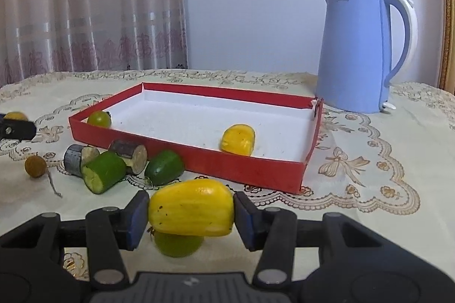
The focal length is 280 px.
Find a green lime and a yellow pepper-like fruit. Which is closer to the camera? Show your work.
Green lime: at (178, 243), depth ≈ 18.1 cm
Yellow pepper-like fruit: at (191, 208), depth ≈ 12.7 cm
Comparison: 12.7 < 18.1
Answer: yellow pepper-like fruit
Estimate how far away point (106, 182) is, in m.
0.261
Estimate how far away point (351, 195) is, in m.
0.232
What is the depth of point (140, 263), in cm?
18.1
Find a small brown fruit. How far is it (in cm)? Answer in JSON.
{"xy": [34, 167], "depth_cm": 28.5}
